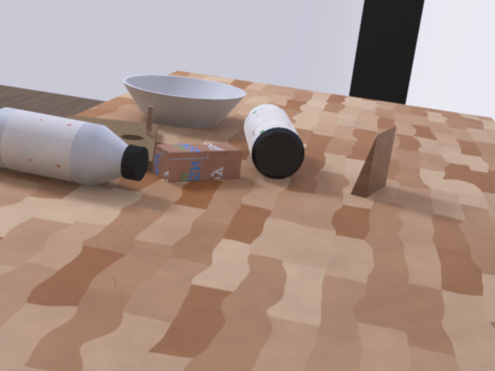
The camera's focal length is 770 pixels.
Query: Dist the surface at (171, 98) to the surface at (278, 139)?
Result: approximately 20.2 cm
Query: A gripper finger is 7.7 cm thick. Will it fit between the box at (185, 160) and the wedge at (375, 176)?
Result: yes
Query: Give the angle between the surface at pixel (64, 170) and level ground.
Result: approximately 65°
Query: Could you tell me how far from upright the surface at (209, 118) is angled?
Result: approximately 38°
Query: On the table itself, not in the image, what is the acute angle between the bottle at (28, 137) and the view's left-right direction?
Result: approximately 15°
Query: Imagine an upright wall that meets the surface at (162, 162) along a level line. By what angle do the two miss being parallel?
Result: approximately 0°
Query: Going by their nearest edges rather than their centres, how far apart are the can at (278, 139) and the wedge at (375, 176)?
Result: approximately 5.7 cm
